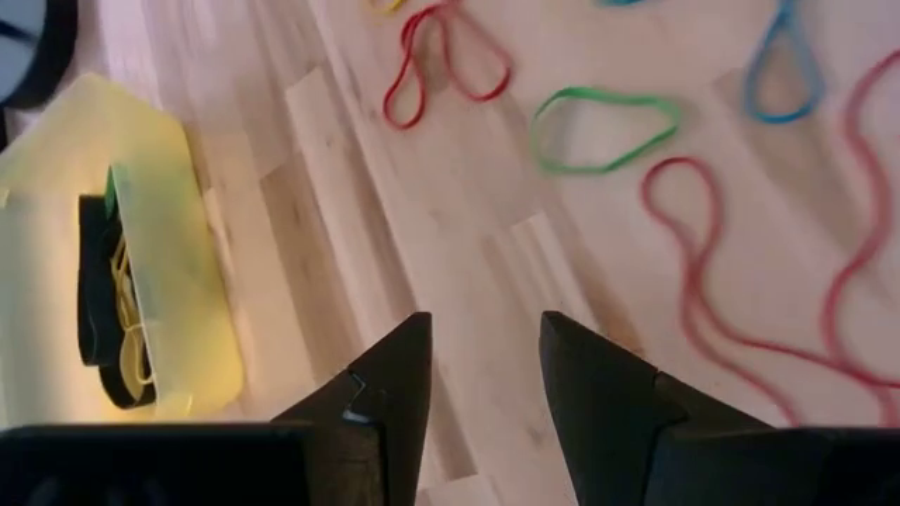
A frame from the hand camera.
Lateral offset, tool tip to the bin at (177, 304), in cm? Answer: left: 18.7 centimeters
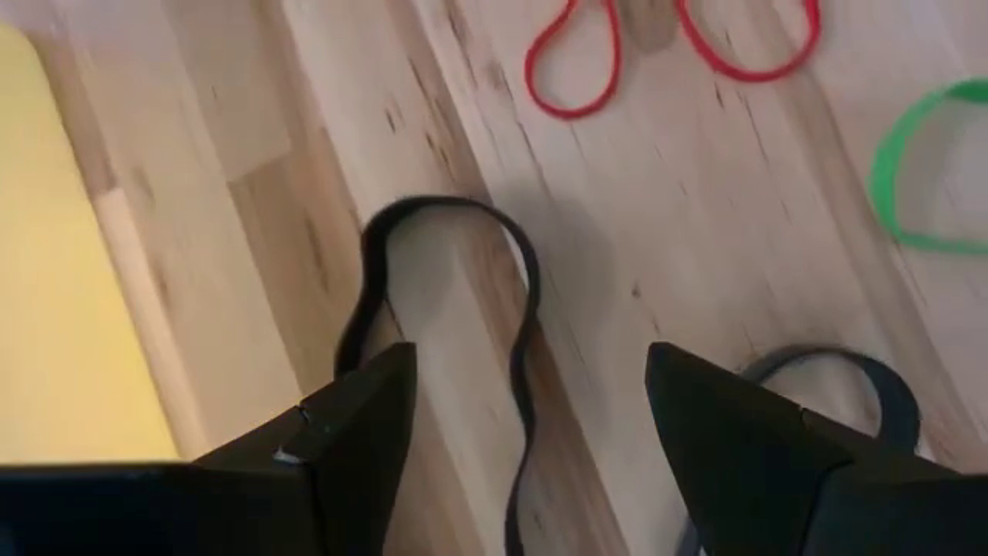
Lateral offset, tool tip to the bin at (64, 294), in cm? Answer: left: 17.5 centimeters
